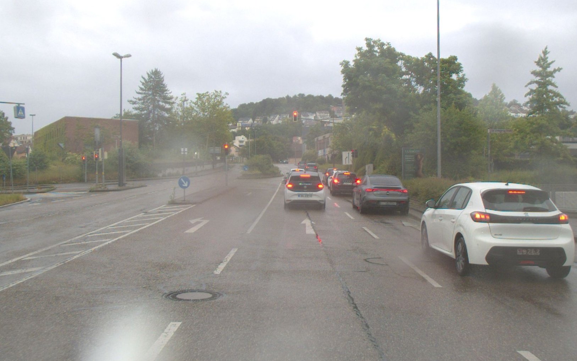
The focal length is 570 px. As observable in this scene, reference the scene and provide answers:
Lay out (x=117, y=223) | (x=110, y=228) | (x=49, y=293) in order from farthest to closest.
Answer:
(x=117, y=223) → (x=110, y=228) → (x=49, y=293)

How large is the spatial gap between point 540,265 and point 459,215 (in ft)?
6.17

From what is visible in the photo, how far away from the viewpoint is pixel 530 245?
25.4 ft

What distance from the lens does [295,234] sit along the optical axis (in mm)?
14736

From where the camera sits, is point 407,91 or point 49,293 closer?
point 49,293

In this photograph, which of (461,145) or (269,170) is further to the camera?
(269,170)

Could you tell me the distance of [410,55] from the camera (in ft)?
134

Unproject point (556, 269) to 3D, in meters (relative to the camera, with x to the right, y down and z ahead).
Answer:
(4.13, 1.32, 8.76)

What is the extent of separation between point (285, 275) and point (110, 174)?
63.7 meters

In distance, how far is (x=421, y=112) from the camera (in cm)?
3170

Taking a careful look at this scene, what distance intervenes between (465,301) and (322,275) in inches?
96.1

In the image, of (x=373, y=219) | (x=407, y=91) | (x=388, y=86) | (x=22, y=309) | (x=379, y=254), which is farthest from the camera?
(x=407, y=91)

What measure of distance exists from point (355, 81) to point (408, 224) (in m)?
22.3

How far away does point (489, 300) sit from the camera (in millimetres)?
7302

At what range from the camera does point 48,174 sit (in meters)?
65.4

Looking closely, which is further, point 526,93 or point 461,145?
point 526,93

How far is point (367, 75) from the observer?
3945cm

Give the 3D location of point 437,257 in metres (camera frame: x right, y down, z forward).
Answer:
(2.83, 1.40, 10.83)

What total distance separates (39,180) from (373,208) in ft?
170

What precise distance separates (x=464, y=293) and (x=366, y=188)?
564 inches

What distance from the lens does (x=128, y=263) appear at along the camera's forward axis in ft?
32.9

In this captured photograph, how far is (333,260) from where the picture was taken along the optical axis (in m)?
10.4

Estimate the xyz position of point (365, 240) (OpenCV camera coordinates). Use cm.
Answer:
(180, 134, 1335)
